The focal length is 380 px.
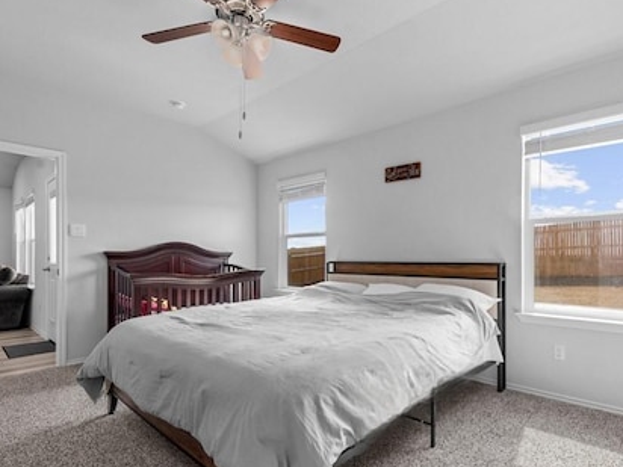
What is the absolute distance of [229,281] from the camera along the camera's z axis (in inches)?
161

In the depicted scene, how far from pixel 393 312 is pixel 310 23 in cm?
212

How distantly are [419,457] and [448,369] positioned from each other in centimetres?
49

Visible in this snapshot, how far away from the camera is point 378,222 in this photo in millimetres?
4003

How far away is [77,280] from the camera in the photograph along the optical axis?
3950mm

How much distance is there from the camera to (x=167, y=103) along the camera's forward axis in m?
4.16

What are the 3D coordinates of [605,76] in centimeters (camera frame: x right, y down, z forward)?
(204, -109, 257)

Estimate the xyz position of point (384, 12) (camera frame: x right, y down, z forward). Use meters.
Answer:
(0.49, -1.46, 2.52)

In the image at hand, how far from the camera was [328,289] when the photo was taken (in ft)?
12.1

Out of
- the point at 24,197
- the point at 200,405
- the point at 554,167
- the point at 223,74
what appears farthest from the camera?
the point at 24,197

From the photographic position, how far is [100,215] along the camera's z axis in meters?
4.12

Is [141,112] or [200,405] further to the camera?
[141,112]

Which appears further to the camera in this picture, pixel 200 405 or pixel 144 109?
pixel 144 109

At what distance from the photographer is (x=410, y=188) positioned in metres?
3.72

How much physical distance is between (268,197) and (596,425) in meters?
4.26

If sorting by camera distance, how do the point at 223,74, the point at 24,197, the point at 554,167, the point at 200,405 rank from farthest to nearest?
the point at 24,197
the point at 223,74
the point at 554,167
the point at 200,405

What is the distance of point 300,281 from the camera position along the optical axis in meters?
5.06

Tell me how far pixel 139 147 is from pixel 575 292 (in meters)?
4.49

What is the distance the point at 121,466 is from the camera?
6.47 ft

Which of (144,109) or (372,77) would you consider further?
(144,109)

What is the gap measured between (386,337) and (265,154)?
3.75 metres

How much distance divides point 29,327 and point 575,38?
712 centimetres

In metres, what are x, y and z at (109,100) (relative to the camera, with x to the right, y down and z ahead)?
(-2.12, -1.40, 4.11)
